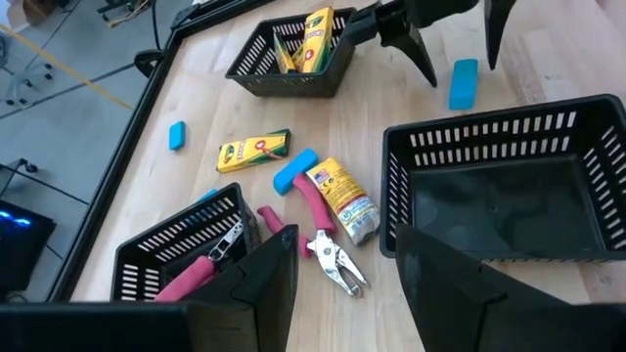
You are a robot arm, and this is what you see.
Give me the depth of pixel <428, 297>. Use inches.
3.2in
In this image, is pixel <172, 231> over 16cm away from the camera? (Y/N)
Y
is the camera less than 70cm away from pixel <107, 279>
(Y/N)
Y
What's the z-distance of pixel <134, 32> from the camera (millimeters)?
3652mm
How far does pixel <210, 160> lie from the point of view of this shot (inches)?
17.1in
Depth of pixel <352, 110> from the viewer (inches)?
14.7in
